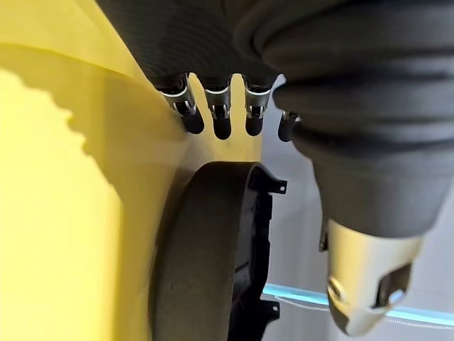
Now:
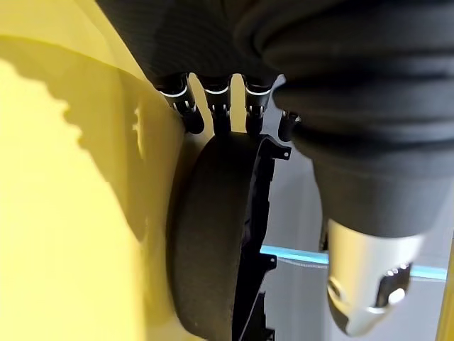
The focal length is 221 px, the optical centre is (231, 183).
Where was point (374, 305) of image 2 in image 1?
on the gripper
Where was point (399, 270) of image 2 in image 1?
on the gripper
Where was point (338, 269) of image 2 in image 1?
on the gripper
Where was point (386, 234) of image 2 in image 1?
on the gripper
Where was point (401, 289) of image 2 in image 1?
on the gripper
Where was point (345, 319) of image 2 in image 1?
on the gripper
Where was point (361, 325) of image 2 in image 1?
on the gripper
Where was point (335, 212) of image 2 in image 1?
on the gripper
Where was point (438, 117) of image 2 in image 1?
on the gripper
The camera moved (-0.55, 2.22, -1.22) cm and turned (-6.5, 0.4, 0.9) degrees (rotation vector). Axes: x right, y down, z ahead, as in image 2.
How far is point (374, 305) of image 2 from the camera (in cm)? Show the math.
In image 1: it moves with the camera, so can't triangulate
Depth ≈ 7.7 cm
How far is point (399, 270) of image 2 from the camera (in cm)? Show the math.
In image 1: it moves with the camera, so can't triangulate
Depth ≈ 6.8 cm
